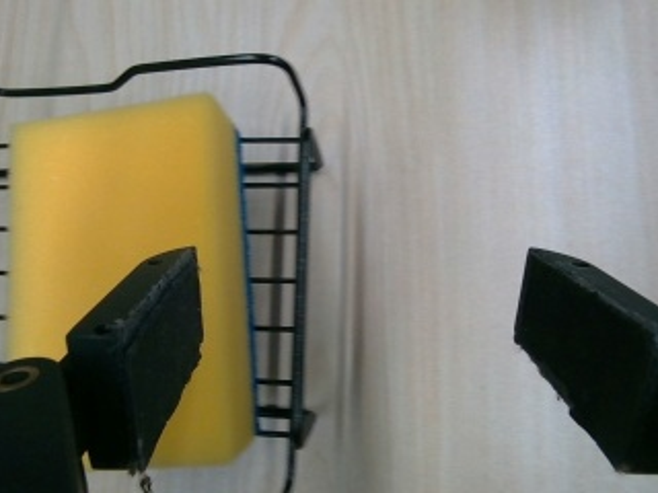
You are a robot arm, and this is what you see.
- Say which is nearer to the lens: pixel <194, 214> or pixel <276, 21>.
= pixel <194, 214>
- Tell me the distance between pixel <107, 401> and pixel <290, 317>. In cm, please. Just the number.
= 12.7
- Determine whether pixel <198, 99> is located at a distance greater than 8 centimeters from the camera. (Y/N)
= Y
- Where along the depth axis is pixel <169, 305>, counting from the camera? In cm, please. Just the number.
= 8.0
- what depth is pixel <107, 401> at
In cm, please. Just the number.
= 6.6
